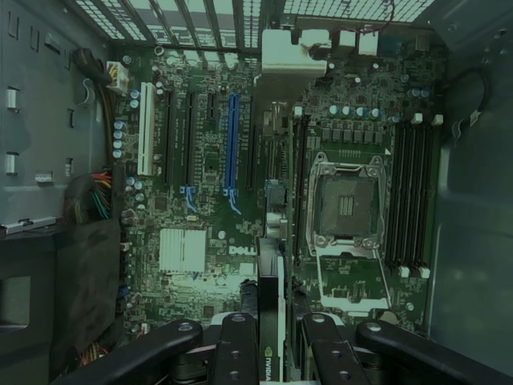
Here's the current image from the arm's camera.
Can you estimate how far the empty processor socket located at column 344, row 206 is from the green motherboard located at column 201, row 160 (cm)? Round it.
15cm
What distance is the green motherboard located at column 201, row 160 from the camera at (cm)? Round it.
31cm
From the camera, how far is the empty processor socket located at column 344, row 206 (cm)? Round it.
31cm
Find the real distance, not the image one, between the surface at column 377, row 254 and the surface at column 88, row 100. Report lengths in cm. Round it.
29cm
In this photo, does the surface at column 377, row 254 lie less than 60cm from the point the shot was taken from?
yes
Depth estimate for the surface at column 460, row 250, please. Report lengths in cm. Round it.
28cm
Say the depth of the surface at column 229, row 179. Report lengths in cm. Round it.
30cm
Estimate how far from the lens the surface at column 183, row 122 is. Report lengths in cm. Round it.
31cm
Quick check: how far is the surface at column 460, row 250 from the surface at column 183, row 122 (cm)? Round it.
28cm
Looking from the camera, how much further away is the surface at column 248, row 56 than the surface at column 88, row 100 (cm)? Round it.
5cm
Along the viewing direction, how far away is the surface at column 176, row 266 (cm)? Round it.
31cm
